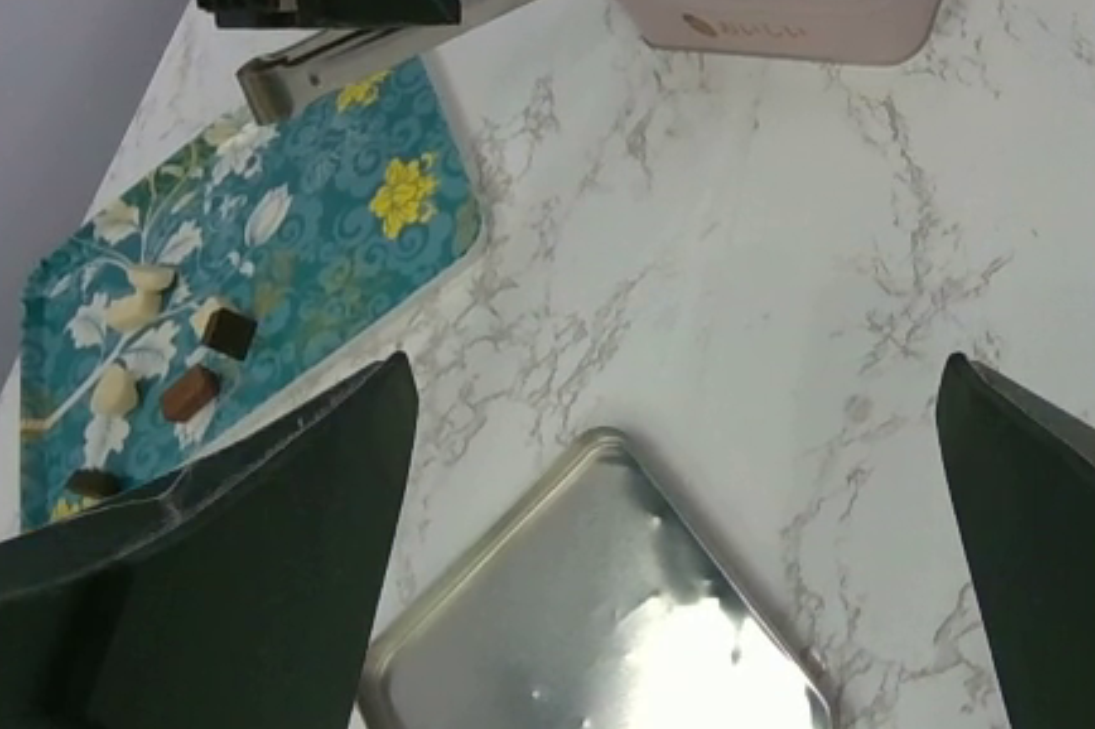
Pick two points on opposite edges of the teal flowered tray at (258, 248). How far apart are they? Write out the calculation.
Physical span ≈ 38.3 cm
Edges: (20, 433), (448, 107)
Span in the image = √((448 − 20)² + (433 − 107)²) = 538 px
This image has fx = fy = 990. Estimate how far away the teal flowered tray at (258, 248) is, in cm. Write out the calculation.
Distance = focal length × physical span / span in the image = 990 × 38.3 / 538 = 70.5 cm
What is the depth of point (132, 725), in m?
0.074
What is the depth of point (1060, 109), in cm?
46.3
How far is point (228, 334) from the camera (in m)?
0.624
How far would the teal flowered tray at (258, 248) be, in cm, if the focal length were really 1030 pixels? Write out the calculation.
Distance = focal length × physical span / span in the image = 1030 × 38.3 / 538 = 73.3 cm
